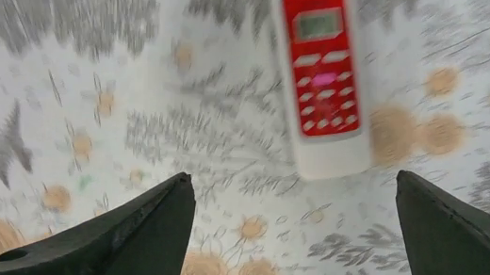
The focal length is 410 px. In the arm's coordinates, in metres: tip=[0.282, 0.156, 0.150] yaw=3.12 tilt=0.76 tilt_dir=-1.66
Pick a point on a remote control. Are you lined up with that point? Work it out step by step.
Remote control: pixel (314, 2)
Where the gripper would land if lowered straight down: (283, 134)
Error right in the picture ≈ 0.020 m
Error up in the picture ≈ 0.087 m
Picture right, in the arm's axes = (cos(yaw), sin(yaw)) = (cos(3.12), sin(3.12)) = (-1.000, 0.022)
Picture up, in the arm's axes = (-sin(yaw), cos(yaw)) = (-0.022, -1.000)
Move = error right · picture right + error up · picture up = 0.020 · (-1.000, 0.022) + 0.087 · (-0.022, -1.000) = (-0.022, -0.087) m
New position = tip + move = (0.282, 0.156) + (-0.022, -0.087) = (0.260, 0.069) m
Length of the move = √((-0.022)² + (-0.087)²) = 0.090 m
Lined up (within 0.02 m)? 0.090 ≥ 0.02, so no
